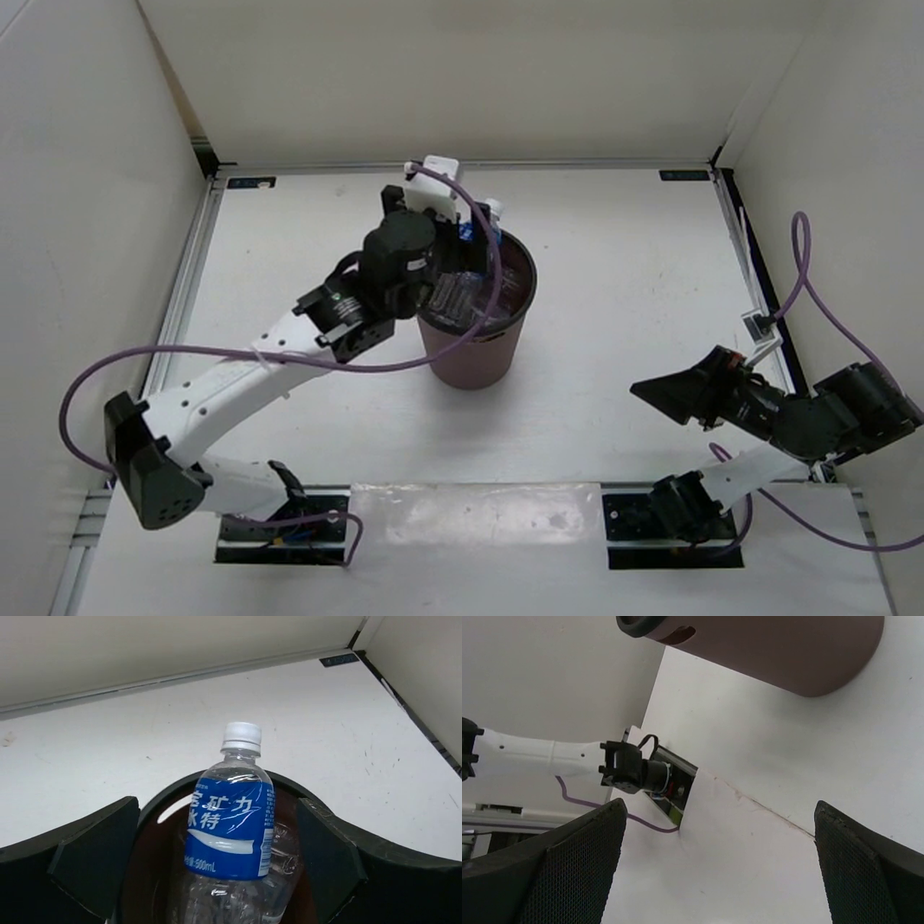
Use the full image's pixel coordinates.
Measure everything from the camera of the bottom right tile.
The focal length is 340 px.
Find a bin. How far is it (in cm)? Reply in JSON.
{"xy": [794, 620], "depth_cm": 31.7}
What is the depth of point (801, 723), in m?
0.459
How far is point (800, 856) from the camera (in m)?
0.417
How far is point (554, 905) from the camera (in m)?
0.091
